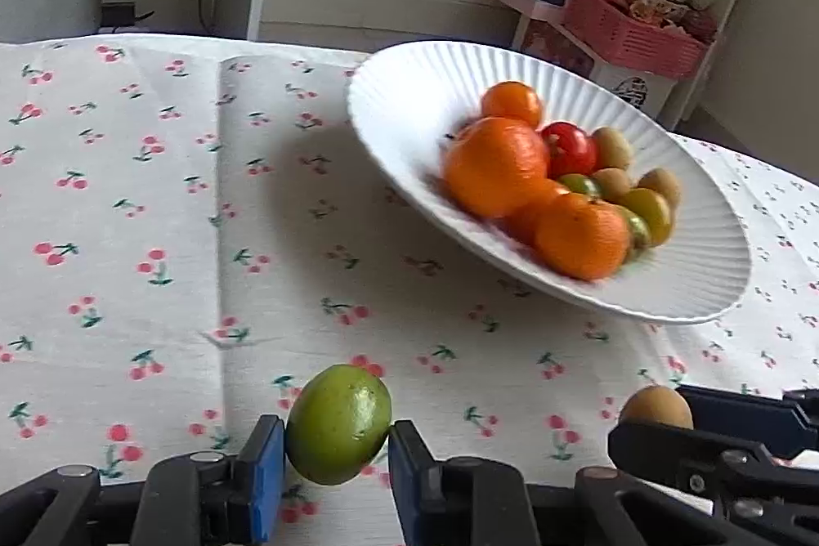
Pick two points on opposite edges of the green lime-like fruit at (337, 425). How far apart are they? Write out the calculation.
Actual size ≈ 3.2 cm
Endpoints: (316, 484), (360, 366)
Size in the image = √((360 − 316)² + (484 − 366)²) = 126 px
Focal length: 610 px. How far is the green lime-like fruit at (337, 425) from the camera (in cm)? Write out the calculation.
Depth = focal length × actual size / size in the image = 610 × 3.2 / 126 = 15.5 cm
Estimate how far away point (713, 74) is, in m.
1.128
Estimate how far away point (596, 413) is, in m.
0.217
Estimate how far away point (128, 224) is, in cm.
23.8
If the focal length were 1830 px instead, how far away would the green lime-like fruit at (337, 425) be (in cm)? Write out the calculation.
Depth = focal length × actual size / size in the image = 1830 × 3.2 / 126 = 46.5 cm
